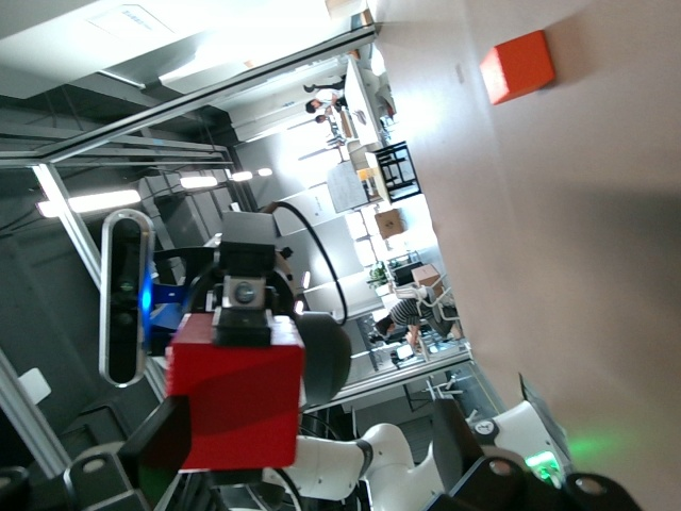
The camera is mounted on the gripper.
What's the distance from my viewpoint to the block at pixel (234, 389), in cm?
around 15.4cm
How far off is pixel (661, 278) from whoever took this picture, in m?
around 0.343m
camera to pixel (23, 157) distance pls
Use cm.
around 125.3cm
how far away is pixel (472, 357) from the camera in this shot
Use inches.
around 55.6in
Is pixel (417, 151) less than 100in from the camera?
yes
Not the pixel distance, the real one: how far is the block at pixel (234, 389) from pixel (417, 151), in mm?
around 1130mm
